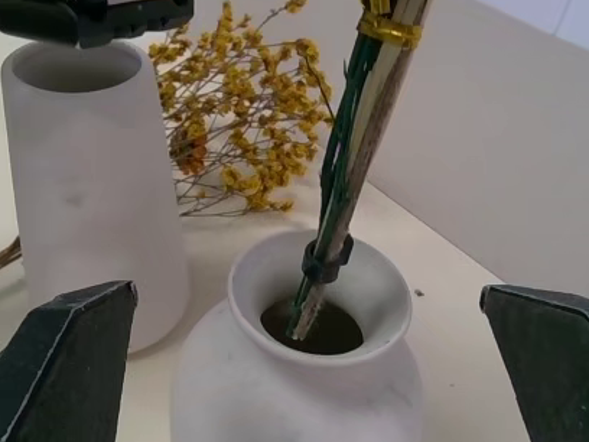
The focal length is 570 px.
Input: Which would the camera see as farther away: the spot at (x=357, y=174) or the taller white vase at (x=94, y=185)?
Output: taller white vase at (x=94, y=185)
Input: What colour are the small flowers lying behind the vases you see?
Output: They are mostly golden yellow.
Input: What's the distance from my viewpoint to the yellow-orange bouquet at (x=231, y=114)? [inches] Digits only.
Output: 14.4
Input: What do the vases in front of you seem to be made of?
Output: Ceramic, by the look of it
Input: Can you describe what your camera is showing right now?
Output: Two white vases stand on a pale surface, with a tied bundle of stems dipping into the rounder vase, small dried-looking yellow flowers lying behind, and dark gripper parts at the edges of the view.
